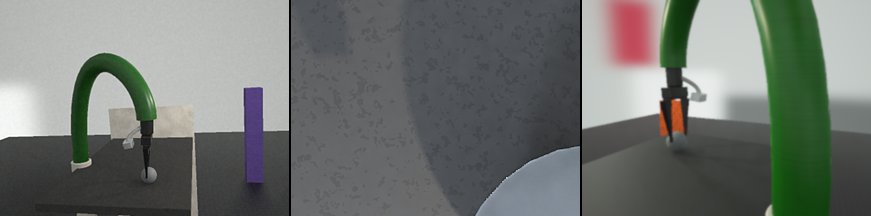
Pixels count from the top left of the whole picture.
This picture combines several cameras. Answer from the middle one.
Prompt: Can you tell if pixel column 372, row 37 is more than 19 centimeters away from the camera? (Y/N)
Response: N

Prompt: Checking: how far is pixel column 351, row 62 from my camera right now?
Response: Approx. 14.4 centimeters

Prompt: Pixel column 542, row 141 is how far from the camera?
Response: Approx. 14.5 centimeters

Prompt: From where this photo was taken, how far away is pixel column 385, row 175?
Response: Approx. 14.8 centimeters

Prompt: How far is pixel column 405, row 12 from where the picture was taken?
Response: Approx. 14.1 centimeters

